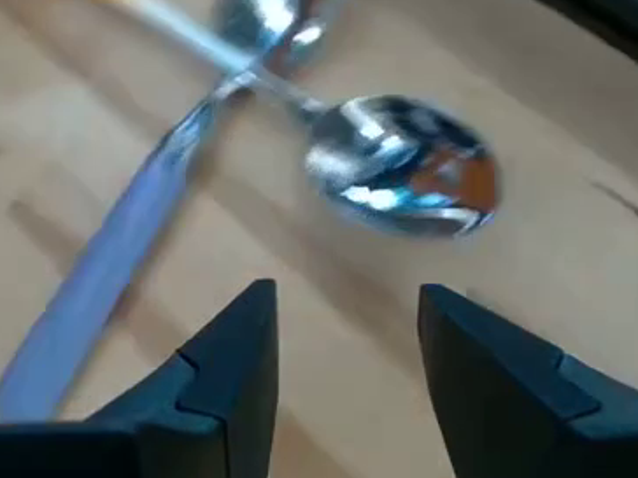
Q: After mirroring the image left-to-right, which would appear higher, the purple-handled spoon at (116, 270) or the orange-handled spoon at (412, 170)?
A: The orange-handled spoon.
Q: Which way do you tap the purple-handled spoon at (116, 270), right or left in this view, to close the gap between it and the orange-handled spoon at (412, 170)?
A: Right.
Q: Which piece, right or left, would the purple-handled spoon at (116, 270) land in if the picture were sliced top to bottom at a point between the orange-handled spoon at (412, 170) and the purple-handled spoon at (116, 270)?
A: Left.
